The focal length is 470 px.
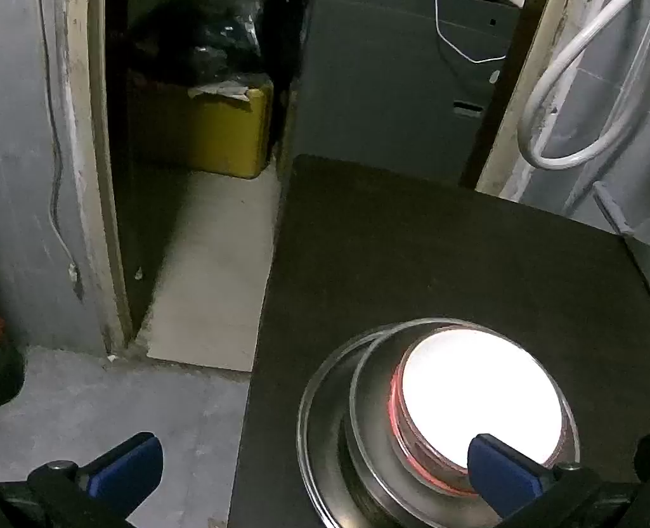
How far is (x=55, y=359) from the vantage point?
103.3 cm

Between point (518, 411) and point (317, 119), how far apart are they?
3.198 feet

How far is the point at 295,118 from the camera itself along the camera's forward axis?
1078 millimetres

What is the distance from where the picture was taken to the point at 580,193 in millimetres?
708

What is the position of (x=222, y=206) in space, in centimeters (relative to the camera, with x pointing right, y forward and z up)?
(-34.4, 157.1, 19.7)

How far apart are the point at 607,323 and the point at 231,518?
355mm

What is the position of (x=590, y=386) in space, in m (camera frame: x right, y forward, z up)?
(0.204, 0.314, -0.088)

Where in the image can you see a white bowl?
(481, 399)

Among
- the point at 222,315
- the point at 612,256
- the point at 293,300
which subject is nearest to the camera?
the point at 293,300

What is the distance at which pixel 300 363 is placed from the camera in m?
0.282

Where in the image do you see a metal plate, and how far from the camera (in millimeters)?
(319, 444), 216 millimeters

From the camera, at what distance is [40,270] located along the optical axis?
2.904 ft

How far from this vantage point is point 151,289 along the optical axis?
3.994 feet

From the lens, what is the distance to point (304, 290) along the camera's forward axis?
0.329m

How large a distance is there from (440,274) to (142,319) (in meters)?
0.981

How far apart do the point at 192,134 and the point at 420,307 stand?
1.430 meters

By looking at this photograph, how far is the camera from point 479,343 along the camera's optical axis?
8.89 inches

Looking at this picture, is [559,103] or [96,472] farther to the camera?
[559,103]

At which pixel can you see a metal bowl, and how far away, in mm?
[371, 457], 189 mm

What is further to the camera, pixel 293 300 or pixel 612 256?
pixel 612 256
